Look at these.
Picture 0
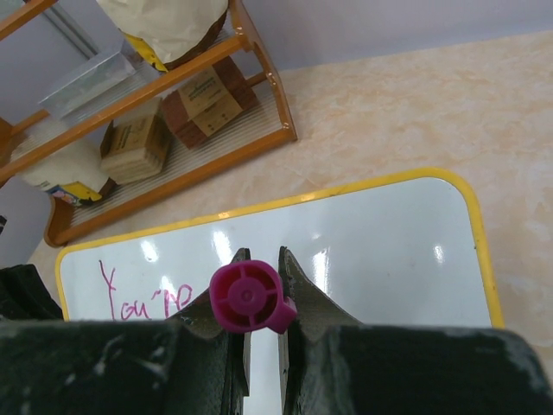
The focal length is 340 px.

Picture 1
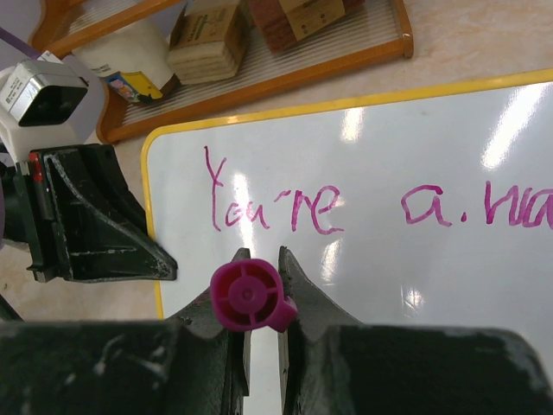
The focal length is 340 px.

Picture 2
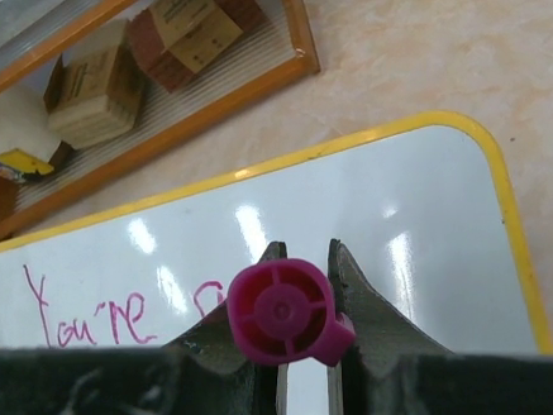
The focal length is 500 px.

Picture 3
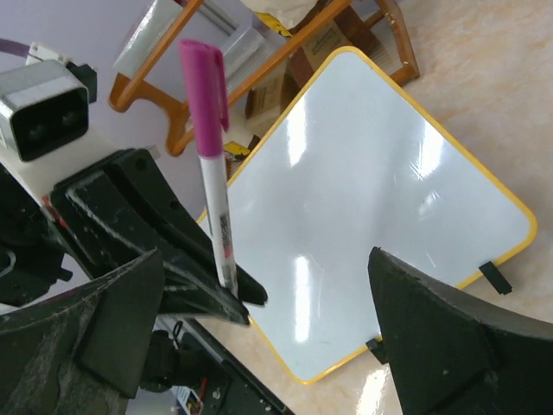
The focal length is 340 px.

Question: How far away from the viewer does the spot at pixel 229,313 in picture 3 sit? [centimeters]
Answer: 19.3 cm

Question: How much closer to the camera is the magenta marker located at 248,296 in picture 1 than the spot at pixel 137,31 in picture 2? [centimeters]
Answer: 52.4 cm

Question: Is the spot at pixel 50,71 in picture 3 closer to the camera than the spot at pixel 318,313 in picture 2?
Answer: no

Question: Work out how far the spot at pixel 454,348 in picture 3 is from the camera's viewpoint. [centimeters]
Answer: 8.1 cm

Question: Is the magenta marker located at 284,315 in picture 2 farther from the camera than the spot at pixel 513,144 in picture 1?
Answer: no

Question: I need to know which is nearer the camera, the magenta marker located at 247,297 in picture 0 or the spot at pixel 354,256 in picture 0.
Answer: the magenta marker located at 247,297 in picture 0

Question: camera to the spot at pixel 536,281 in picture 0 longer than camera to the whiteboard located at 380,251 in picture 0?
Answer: yes

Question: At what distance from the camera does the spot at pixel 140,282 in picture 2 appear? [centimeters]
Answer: 27.8 cm

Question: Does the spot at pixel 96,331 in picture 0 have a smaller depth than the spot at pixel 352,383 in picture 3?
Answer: yes

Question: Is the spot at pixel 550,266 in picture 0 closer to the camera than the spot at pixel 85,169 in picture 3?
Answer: no

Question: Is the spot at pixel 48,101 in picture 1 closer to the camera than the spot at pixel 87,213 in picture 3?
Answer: no

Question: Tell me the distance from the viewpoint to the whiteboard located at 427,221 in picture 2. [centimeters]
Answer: 19.4 cm

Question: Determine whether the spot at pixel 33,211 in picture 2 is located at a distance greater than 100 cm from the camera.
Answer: no

